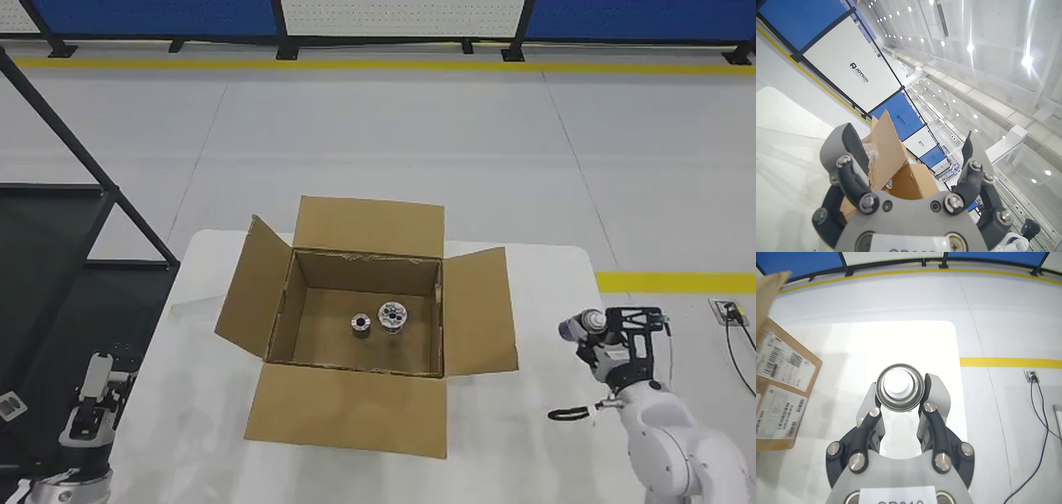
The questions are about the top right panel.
Prompt: Point (1034, 130) — depth, in meters? Digits only.
Response: 4.48

Prompt: Point (1012, 69) — depth, in meters? Digits only.
Response: 4.55

Prompt: Point (1029, 99) — depth, in meters? Digits only.
Response: 4.62

Prompt: Point (1034, 146) — depth, in meters? Digits only.
Response: 4.58

Prompt: Point (1012, 207) — depth, in meters? Digits only.
Response: 6.26

Prompt: Point (1018, 66) — depth, in meters? Digits only.
Response: 4.26

Prompt: From the camera, how far is point (857, 54), in meters? Digits only.
Response: 1.89

Prompt: Taking depth into account, what's the distance between point (1034, 146) and point (857, 54), in meters? Digits only.
Response: 7.11

